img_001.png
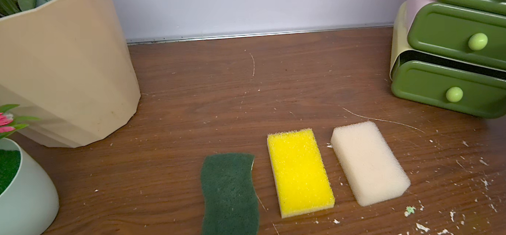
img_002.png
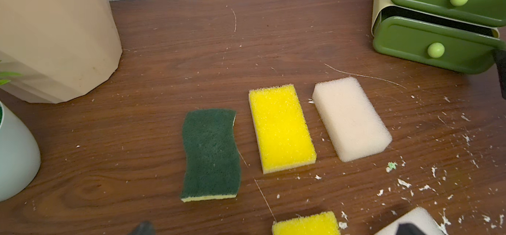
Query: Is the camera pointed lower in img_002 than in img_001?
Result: Yes
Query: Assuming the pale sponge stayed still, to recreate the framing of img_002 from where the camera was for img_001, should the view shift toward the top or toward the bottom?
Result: Toward the bottom
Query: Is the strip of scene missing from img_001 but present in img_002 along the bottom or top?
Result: Bottom
